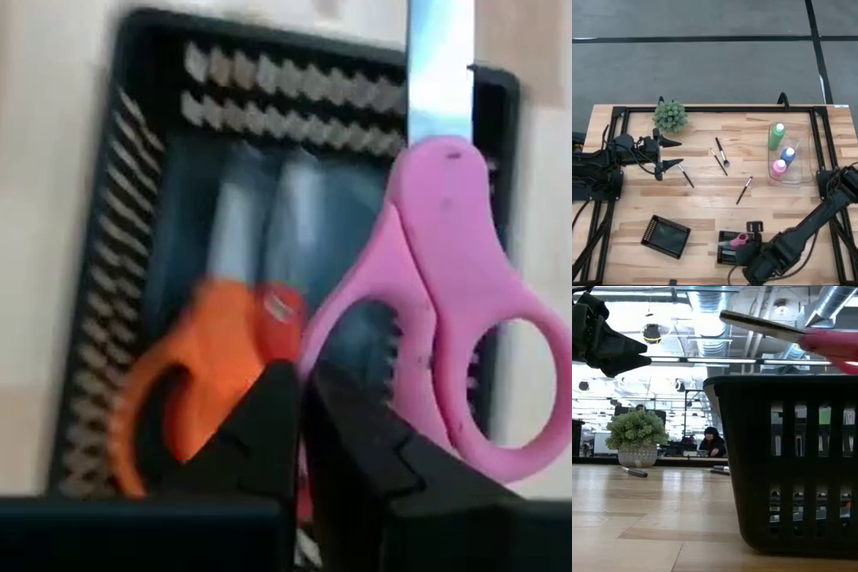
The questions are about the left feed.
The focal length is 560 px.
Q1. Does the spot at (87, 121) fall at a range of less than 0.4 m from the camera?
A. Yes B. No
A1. A. Yes

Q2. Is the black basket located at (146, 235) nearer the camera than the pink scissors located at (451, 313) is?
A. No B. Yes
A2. A. No

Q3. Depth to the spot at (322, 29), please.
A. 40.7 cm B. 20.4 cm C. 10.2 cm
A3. B. 20.4 cm

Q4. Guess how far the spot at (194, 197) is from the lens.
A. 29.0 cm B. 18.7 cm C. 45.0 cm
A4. B. 18.7 cm

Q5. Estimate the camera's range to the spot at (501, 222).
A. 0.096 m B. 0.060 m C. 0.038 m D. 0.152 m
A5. D. 0.152 m

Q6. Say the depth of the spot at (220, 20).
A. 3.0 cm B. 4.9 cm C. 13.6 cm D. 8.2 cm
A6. C. 13.6 cm

